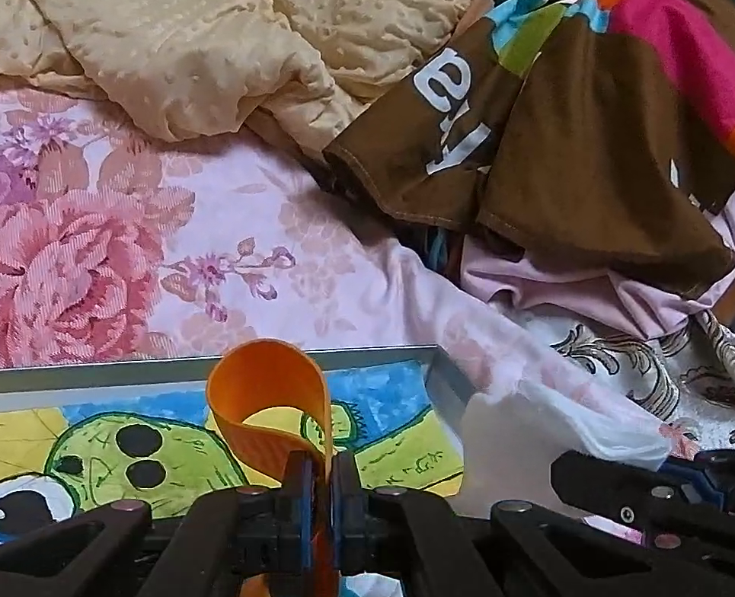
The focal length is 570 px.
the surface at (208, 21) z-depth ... 42.7 cm
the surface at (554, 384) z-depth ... 34.1 cm
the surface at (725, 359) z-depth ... 33.7 cm
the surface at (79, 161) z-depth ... 38.4 cm
